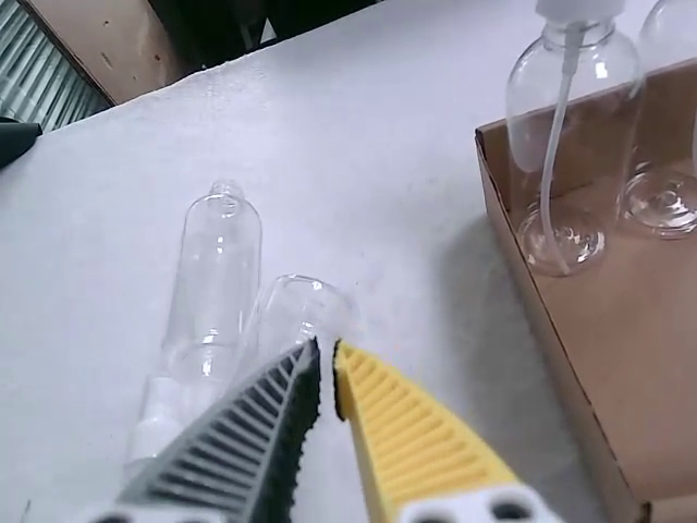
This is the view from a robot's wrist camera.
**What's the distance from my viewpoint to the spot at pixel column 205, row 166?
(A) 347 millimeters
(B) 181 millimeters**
A

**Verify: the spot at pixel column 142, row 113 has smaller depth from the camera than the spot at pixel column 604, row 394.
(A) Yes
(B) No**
B

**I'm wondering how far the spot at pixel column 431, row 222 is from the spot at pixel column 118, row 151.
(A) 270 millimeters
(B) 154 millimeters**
A

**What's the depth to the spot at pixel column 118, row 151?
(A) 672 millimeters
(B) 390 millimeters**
B

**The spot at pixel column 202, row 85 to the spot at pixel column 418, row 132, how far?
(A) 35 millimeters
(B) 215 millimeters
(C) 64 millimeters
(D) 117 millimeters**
B

